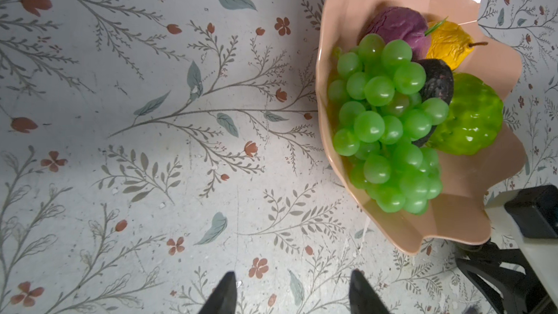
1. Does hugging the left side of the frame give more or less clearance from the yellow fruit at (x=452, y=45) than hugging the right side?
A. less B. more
B
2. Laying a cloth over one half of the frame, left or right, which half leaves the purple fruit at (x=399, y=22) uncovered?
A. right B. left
B
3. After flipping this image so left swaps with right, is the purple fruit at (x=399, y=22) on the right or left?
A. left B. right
A
